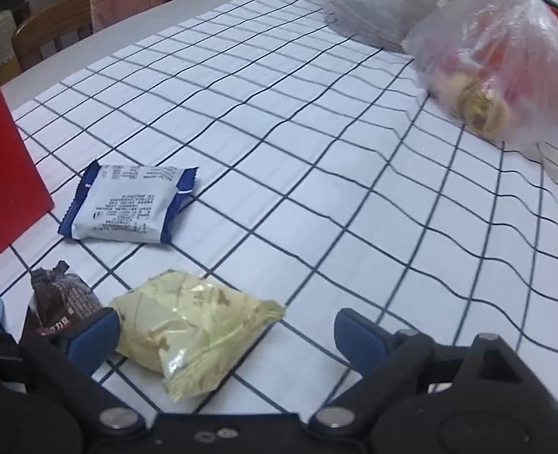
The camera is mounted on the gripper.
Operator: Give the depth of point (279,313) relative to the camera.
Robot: 17.0 cm
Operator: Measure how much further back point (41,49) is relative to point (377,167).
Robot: 28.1 cm
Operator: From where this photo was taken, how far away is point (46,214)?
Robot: 22.6 cm
